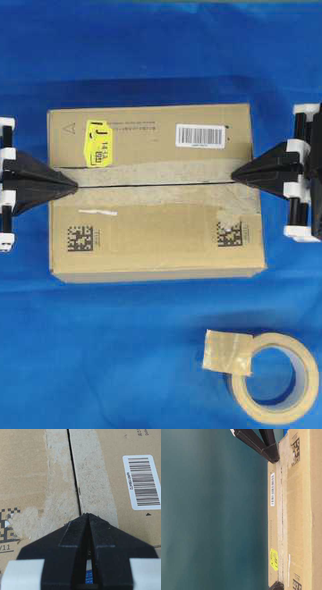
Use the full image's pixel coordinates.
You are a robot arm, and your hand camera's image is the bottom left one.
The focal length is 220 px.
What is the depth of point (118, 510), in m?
0.167
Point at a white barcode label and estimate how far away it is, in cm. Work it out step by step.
Position in the image: (144, 482)
Opposite edges: (127, 485), (158, 479)
Size in pixels = sqrt((158 - 127)**2 + (485 - 479)**2) = 32 px
Physical size ~ 2.7 cm
Depth = focal length * physical size / size in pixels = 220 * 2.7 / 32 = 18.6 cm
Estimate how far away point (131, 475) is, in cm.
18.2
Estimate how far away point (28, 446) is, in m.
0.195
